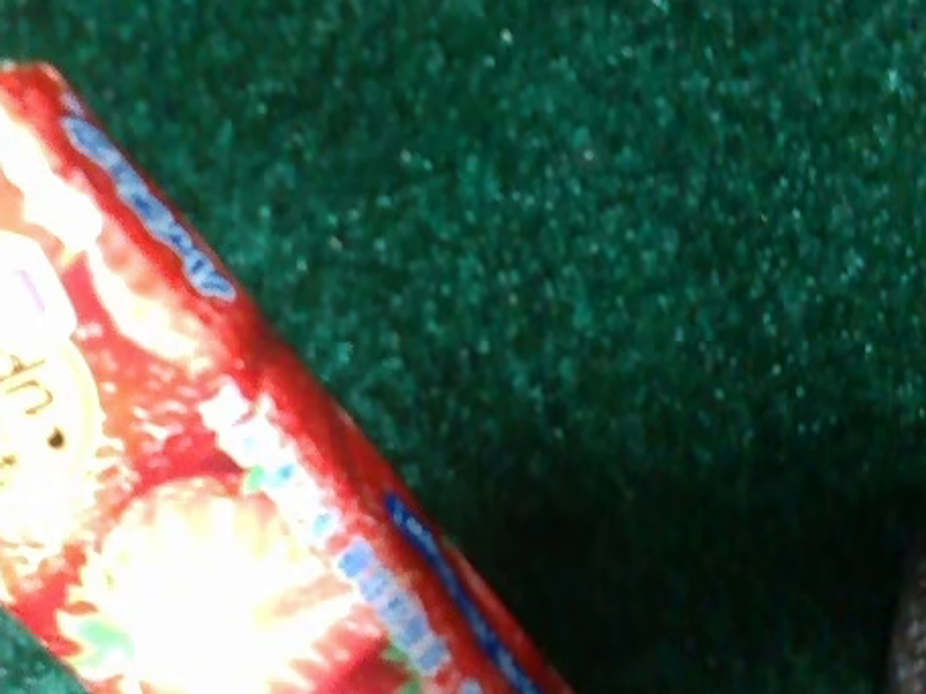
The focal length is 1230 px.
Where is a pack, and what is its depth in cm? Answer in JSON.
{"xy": [128, 494], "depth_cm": 9.5}
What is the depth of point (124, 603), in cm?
9.7
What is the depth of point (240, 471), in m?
0.095
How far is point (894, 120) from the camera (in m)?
0.107
